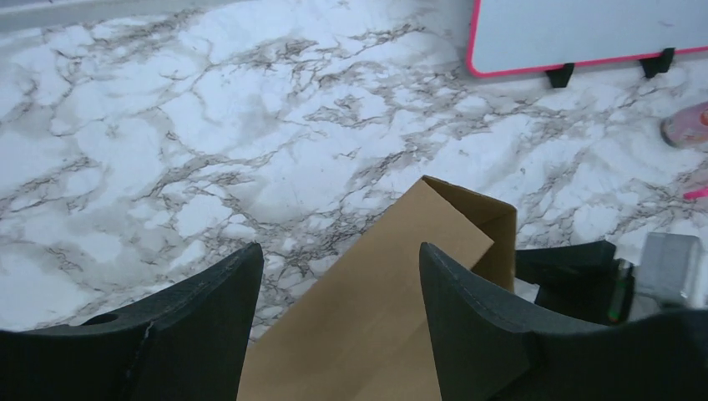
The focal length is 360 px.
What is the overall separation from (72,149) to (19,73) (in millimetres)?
104

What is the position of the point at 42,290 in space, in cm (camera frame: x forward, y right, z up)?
(35.1, -30.9, -8.4)

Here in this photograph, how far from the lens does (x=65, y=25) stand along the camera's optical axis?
40.3 centimetres

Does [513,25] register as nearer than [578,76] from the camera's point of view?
Yes

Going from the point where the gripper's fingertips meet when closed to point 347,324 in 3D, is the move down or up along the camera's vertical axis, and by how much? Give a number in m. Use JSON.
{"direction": "down", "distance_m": 0.048}

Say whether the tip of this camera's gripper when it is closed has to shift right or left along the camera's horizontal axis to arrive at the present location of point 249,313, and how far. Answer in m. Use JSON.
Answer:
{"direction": "left", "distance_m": 0.032}

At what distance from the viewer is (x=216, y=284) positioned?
9.9 cm

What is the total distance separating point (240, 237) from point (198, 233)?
0.044m

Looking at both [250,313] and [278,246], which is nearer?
[250,313]

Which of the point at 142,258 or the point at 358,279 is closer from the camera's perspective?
the point at 358,279

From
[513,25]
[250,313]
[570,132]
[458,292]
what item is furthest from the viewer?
[570,132]

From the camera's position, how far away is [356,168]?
417 mm

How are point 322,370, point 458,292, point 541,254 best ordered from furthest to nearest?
point 541,254
point 322,370
point 458,292

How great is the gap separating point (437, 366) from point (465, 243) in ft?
0.352

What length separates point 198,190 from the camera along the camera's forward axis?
38.9cm

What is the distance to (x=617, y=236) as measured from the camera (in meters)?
0.447

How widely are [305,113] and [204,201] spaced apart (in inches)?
5.90

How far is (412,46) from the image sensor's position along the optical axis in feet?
1.502

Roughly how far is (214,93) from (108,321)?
1.275 ft

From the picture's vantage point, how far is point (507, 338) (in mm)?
64

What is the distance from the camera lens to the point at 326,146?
418mm

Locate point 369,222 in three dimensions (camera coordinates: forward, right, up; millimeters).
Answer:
(408, 13, -20)

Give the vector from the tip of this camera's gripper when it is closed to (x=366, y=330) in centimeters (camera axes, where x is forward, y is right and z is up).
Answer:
(5.0, 1.2, -5.0)

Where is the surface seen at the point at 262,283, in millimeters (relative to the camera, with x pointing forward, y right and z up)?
(380, -100, -83)

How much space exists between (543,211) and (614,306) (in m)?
0.213

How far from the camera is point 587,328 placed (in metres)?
0.062

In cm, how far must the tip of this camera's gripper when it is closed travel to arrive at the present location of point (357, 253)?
6.7
